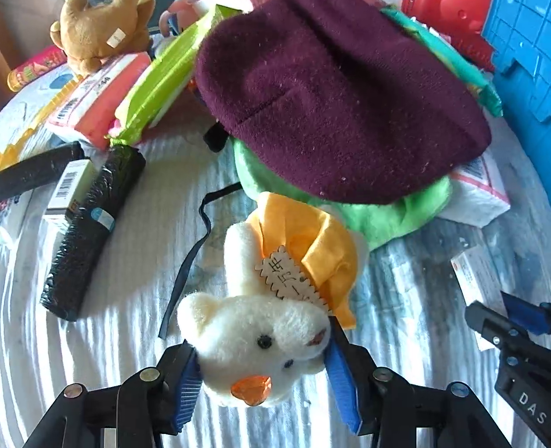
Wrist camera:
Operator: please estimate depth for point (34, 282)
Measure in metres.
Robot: 0.219
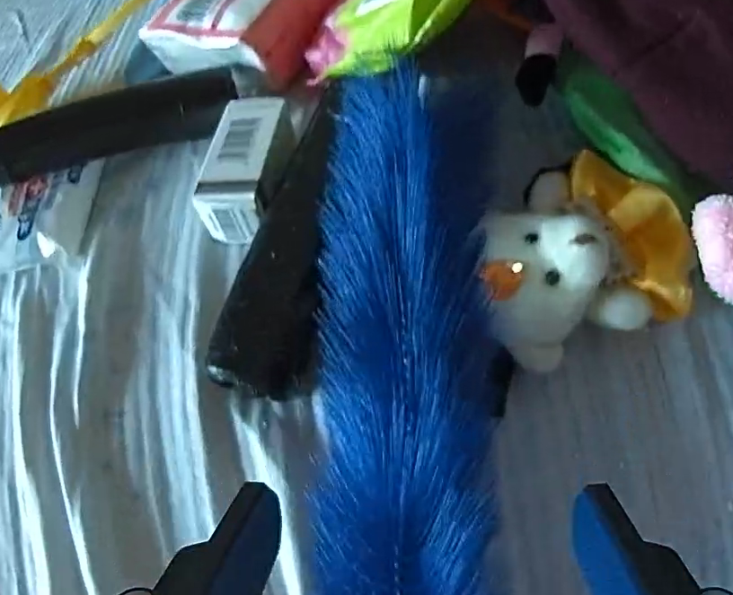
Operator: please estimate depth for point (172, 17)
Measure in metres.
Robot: 0.268
